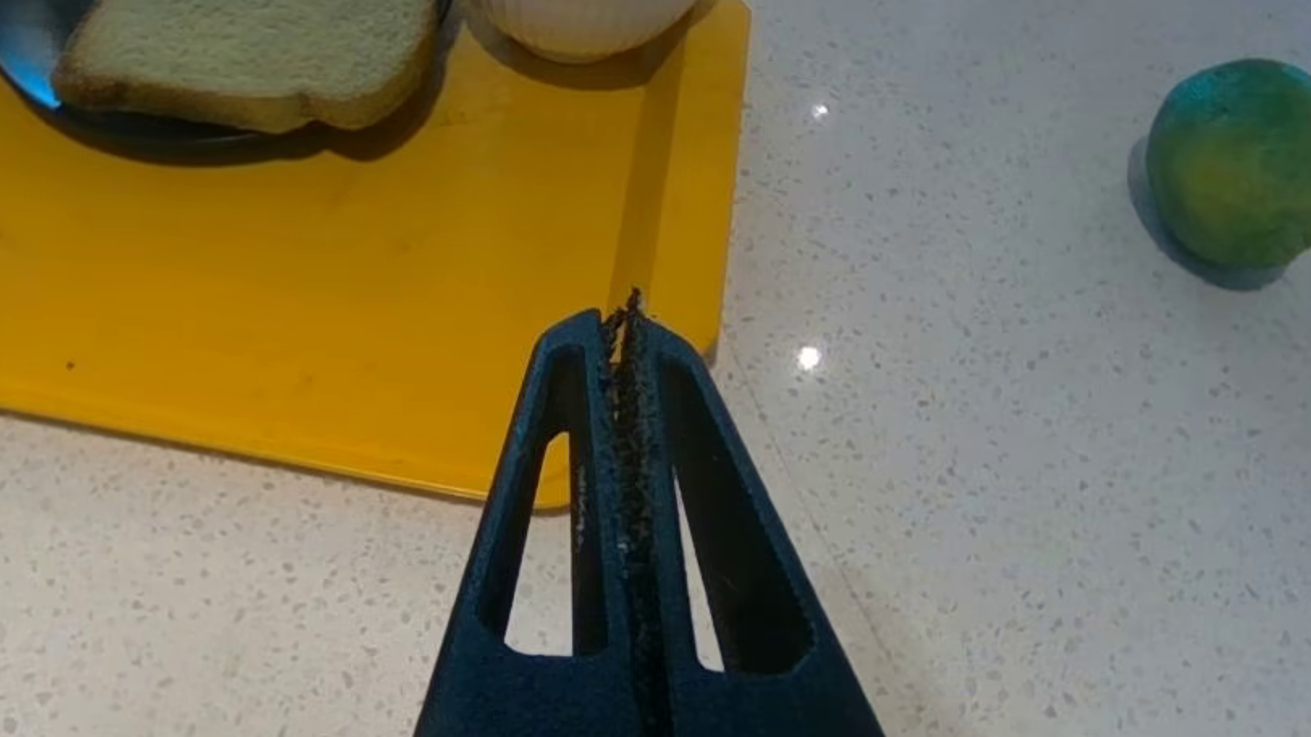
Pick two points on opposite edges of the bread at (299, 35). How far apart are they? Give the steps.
Actual span ≈ 13.9 cm
Endpoints: (90, 8), (432, 53)
Span in pixels = √((432 − 90)² + (53 − 8)²) = 345 px
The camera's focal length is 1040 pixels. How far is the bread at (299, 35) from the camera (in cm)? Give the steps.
Distance from the camera = focal length × actual span / span in pixels = 1040 × 13.9 / 345 = 41.9 cm
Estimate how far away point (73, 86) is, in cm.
38.9
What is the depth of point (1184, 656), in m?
0.32
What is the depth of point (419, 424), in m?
0.35
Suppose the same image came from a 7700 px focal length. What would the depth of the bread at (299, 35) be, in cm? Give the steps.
Distance from the camera = focal length × actual span / span in pixels = 7700 × 13.9 / 345 = 310.2 cm
